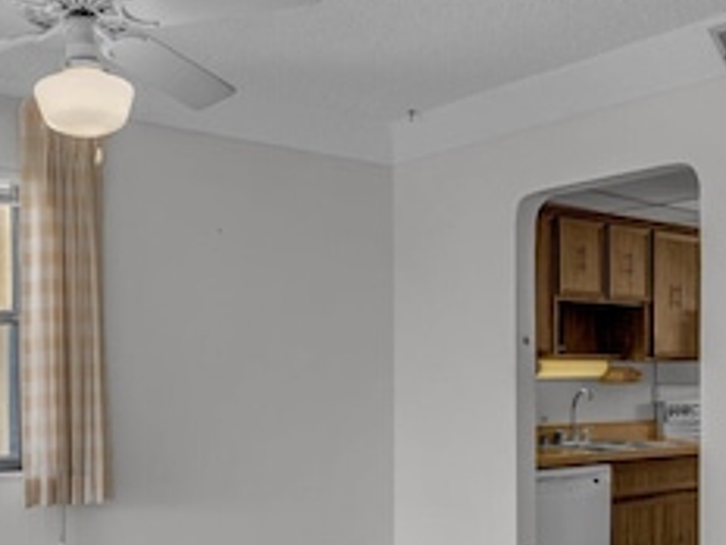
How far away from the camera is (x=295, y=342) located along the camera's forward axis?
4.57 meters

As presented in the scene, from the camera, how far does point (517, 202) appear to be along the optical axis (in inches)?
175

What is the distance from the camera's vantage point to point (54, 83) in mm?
2368

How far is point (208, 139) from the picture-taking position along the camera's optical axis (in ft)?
14.3

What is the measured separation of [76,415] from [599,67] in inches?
96.0

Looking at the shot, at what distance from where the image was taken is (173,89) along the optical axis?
9.69 feet

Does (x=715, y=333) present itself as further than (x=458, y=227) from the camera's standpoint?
No

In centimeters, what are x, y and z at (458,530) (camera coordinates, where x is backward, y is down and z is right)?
(-456, 121, 43)

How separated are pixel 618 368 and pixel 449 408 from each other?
1895mm

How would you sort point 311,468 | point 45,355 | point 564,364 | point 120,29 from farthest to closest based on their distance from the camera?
point 564,364 > point 311,468 > point 45,355 > point 120,29

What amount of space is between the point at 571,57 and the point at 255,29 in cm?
127

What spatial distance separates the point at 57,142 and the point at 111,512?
4.82ft

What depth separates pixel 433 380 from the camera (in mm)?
4737

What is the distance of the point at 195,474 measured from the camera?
13.6 feet

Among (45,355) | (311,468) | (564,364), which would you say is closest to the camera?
(45,355)

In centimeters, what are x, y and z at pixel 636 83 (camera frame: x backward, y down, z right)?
(-401, -70, 102)

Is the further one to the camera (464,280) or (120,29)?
(464,280)

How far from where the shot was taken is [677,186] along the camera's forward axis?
543cm

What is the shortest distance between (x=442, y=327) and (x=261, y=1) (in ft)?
8.36

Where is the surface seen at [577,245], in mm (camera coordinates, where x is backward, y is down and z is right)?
(-5500, -117, 1124)

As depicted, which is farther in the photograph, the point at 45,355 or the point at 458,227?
the point at 458,227

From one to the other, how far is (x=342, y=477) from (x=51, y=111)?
272 cm

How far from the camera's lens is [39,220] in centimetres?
371
